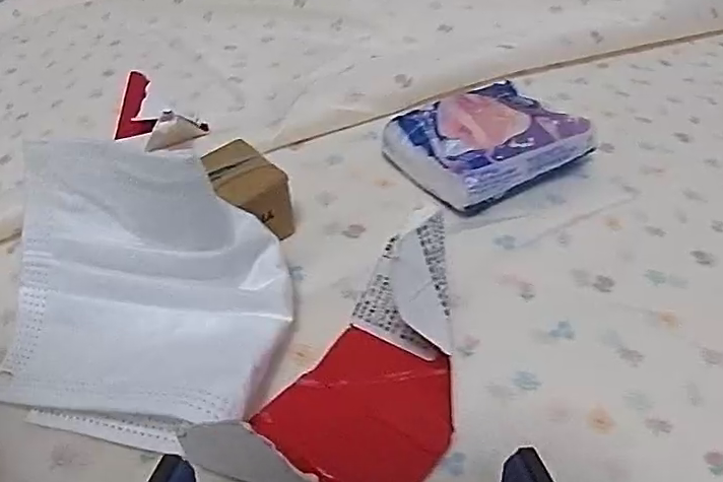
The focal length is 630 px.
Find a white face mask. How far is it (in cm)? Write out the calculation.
Position in the image: (144, 292)
Edges: (124, 444), (173, 150)
Size in the image = √((173 - 124)² + (444 - 150)²) = 298 px
Actual size ≈ 8.4 cm
Depth = focal length × actual size / size in the image = 630 × 8.4 / 298 = 17.8 cm
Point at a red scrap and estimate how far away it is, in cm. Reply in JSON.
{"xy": [135, 106], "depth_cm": 27.2}
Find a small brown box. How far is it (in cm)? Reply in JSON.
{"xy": [250, 193], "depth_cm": 19.9}
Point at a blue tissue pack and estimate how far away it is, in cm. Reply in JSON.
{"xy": [490, 142], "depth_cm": 22.4}
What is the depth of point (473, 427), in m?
0.17
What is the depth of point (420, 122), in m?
0.23
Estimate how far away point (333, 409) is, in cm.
17.0
